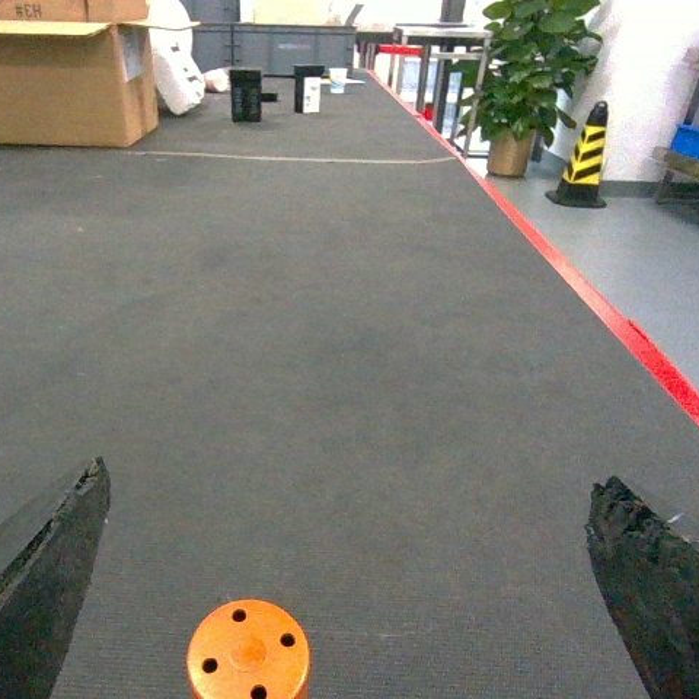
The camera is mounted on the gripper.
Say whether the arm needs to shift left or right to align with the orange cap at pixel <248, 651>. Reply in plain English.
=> Relative to my fingers, the orange cap at pixel <248, 651> is on my left.
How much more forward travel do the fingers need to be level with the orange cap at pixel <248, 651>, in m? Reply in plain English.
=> Moving straight along its axis, the tool tip reaches the level of the orange cap at pixel <248, 651> after 0.058 metres.
